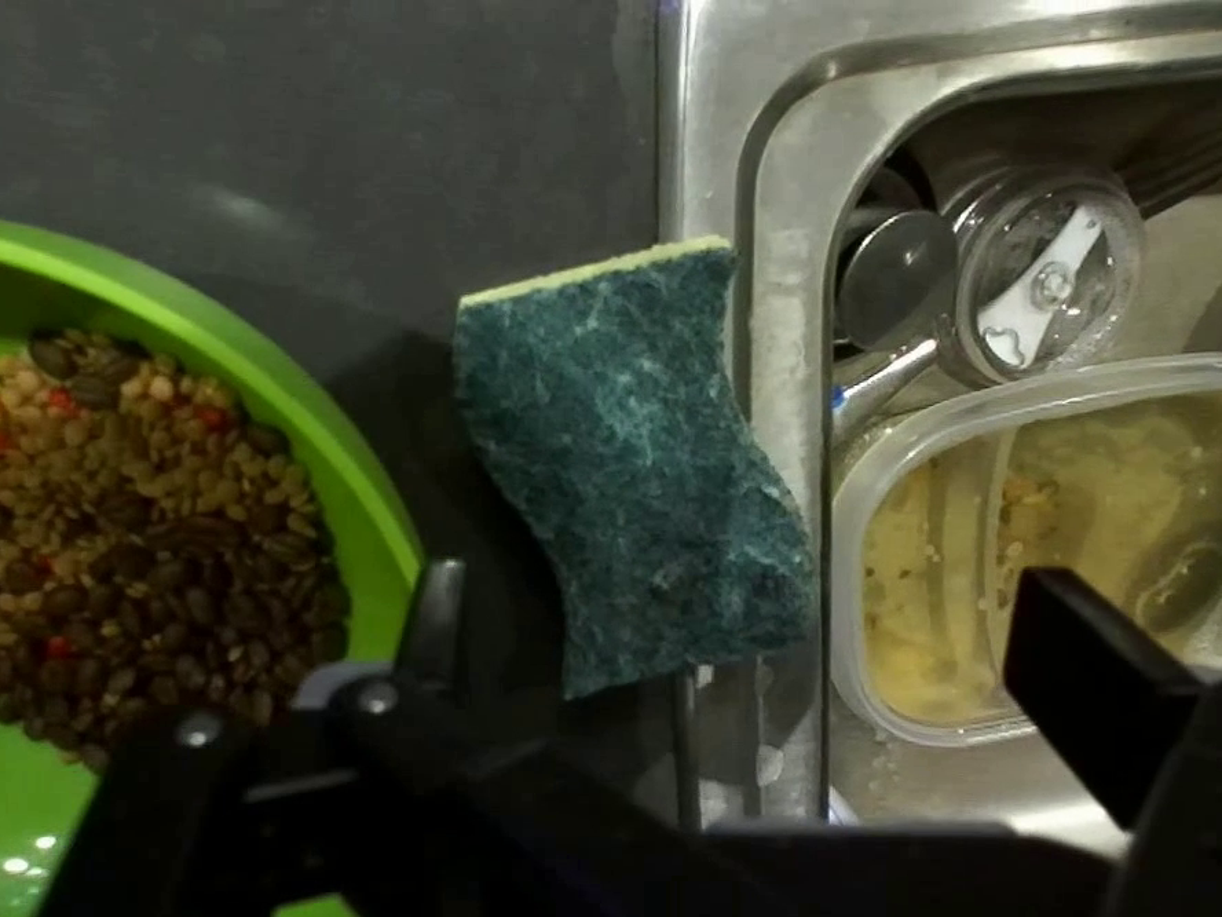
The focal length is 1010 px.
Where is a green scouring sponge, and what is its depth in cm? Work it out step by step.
Position in the image: (626, 463)
Endpoints: (579, 269), (685, 667)
Span in the image = sqrt((685 - 579)^2 + (667 - 269)^2) = 412 px
Actual span: about 10.7 cm
Distance from the camera = focal length * actual span / span in the image = 1010 * 10.7 / 412 = 26.2 cm
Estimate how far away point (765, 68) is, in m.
0.235
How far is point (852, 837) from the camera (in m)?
0.096
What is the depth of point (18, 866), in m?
0.256
